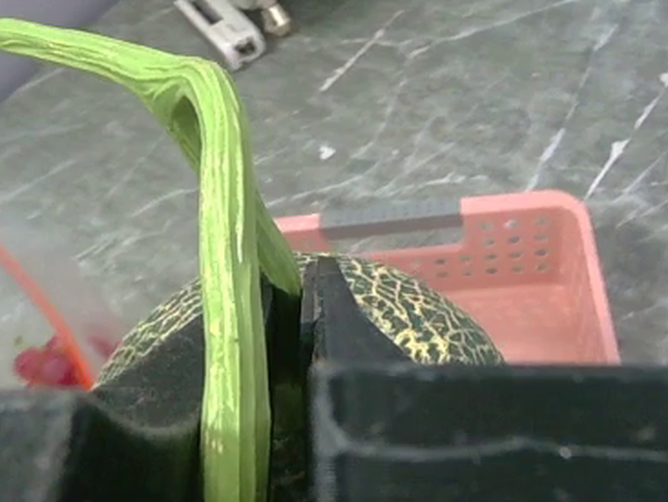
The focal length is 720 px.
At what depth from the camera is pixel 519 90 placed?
530 mm

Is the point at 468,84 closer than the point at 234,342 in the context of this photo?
No

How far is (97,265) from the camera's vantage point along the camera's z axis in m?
0.540

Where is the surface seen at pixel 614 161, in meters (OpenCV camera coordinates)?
(0.189, -0.060, 0.481)

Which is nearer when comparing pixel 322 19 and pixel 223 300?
pixel 223 300

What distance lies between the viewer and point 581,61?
529mm

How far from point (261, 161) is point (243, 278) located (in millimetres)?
471

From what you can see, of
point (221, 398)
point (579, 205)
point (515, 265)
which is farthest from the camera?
point (515, 265)

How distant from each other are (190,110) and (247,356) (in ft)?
0.135

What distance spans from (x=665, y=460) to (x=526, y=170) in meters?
0.478

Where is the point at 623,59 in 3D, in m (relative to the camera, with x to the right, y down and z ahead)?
(0.214, -0.142, 0.521)

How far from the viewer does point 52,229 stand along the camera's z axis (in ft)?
1.874

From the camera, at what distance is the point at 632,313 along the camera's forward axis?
1.403ft

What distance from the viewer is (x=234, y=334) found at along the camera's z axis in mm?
87

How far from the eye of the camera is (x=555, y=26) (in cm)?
55.2

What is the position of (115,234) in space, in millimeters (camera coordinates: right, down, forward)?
(-168, -13, 553)

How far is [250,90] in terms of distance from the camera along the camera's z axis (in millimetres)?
597

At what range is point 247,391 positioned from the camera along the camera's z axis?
0.079m

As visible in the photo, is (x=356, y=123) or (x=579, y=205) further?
(x=356, y=123)

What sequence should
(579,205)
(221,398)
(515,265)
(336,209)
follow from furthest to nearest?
(336,209), (515,265), (579,205), (221,398)

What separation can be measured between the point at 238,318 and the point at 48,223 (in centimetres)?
53.5

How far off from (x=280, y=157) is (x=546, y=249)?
0.740 ft

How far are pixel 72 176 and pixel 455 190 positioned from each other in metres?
0.320
